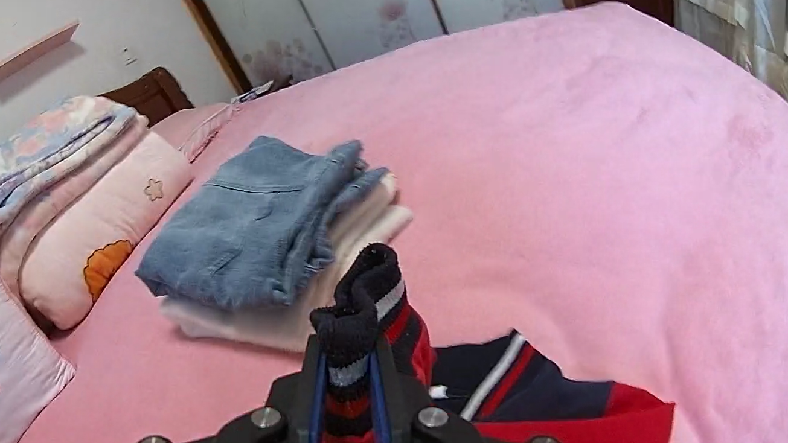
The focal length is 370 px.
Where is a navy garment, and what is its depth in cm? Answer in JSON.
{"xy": [240, 218], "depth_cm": 46.5}
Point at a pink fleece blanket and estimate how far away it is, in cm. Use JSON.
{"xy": [608, 191], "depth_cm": 33.3}
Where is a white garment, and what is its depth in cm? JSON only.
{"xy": [374, 221], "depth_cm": 44.2}
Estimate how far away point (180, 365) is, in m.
0.437
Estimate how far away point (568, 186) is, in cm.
36.9
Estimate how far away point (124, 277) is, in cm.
71.8
